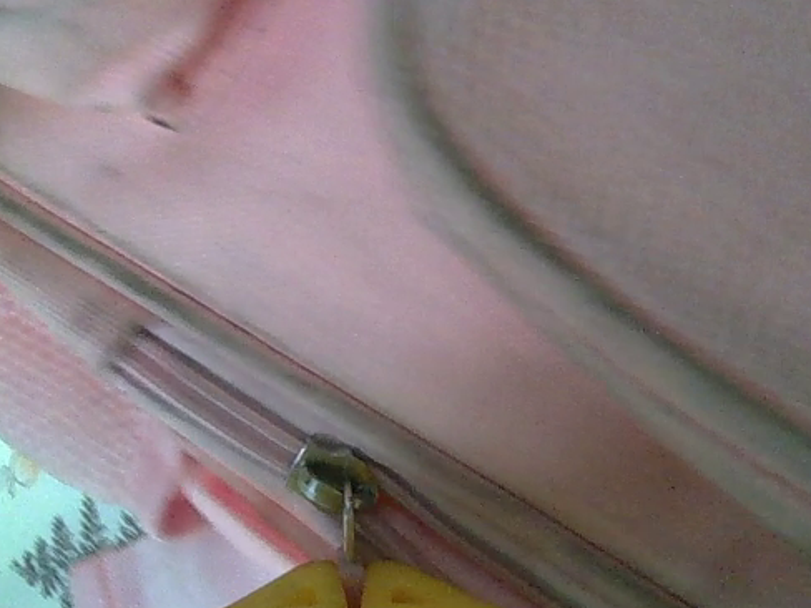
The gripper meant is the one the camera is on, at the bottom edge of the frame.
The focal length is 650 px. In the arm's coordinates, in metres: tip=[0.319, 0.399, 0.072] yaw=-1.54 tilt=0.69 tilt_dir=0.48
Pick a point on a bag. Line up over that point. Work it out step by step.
Bag: at (309, 205)
Going straight down, the gripper lands at: (435, 552)
Error right in the picture ≈ -0.002 m
Error up in the picture ≈ 0.057 m
Picture right, in the arm's axes = (cos(yaw), sin(yaw)) = (cos(-1.54), sin(-1.54)) = (0.031, -1.000)
Picture up, in the arm's axes = (-sin(yaw), cos(yaw)) = (1.000, 0.031)
Move = error right · picture right + error up · picture up = -0.002 · (0.031, -1.000) + 0.057 · (1.000, 0.031) = (0.057, 0.004) m
Goal = tip + move = (0.319, 0.399) + (0.057, 0.004) = (0.376, 0.403) m
Length of the move = √(0.057² + 0.004²) = 0.057 m
Lined up to begin with (within 0.02 m)? 0.057 ≥ 0.02, so no
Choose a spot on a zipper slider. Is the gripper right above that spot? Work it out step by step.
Zipper slider: at (336, 472)
Going straight down, the gripper lands at: (435, 552)
Error right in the picture ≈ -0.001 m
Error up in the picture ≈ 0.018 m
Picture right, in the arm's axes = (cos(yaw), sin(yaw)) = (cos(-1.54), sin(-1.54)) = (0.031, -1.000)
Picture up, in the arm's axes = (-sin(yaw), cos(yaw)) = (1.000, 0.031)
Move = error right · picture right + error up · picture up = -0.001 · (0.031, -1.000) + 0.018 · (1.000, 0.031) = (0.018, 0.002) m
Goal = tip + move = (0.319, 0.399) + (0.018, 0.002) = (0.337, 0.401) m
Length of the move = √(0.018² + 0.002²) = 0.018 m
Lined up (within 0.02 m)? 0.018 < 0.02, so yes
